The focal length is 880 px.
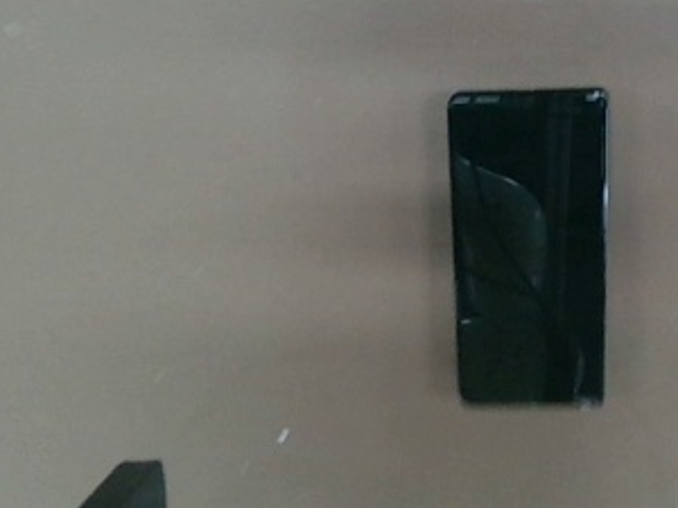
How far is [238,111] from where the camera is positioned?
1.324ft

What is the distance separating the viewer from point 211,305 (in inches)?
17.50

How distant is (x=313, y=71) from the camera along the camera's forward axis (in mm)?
391

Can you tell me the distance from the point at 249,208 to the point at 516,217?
125 millimetres

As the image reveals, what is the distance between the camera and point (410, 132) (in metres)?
0.395

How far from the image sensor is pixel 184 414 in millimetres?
471

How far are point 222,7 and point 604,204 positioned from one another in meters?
0.189

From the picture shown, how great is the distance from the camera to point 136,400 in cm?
47.2

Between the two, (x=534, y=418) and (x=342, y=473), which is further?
(x=342, y=473)

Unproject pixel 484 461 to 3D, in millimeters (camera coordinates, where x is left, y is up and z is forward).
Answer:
(-76, -107, 455)

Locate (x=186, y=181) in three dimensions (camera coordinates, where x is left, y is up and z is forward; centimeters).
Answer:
(6.9, 3.4, 42.1)

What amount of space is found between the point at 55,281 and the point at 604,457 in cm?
28.6

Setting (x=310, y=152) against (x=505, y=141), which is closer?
(x=505, y=141)

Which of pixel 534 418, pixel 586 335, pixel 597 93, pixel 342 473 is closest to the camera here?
pixel 597 93

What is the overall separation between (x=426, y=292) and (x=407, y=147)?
0.238ft

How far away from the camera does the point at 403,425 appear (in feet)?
1.491

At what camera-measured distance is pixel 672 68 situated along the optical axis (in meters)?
0.362

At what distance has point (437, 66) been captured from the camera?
0.381 m

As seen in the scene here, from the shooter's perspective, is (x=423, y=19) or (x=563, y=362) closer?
(x=423, y=19)

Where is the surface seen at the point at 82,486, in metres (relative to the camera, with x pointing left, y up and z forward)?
(0.131, -0.120, 0.498)

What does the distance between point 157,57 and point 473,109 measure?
0.143m

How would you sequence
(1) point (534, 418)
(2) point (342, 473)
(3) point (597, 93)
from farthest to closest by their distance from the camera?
(2) point (342, 473)
(1) point (534, 418)
(3) point (597, 93)

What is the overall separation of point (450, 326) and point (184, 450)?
0.155 m
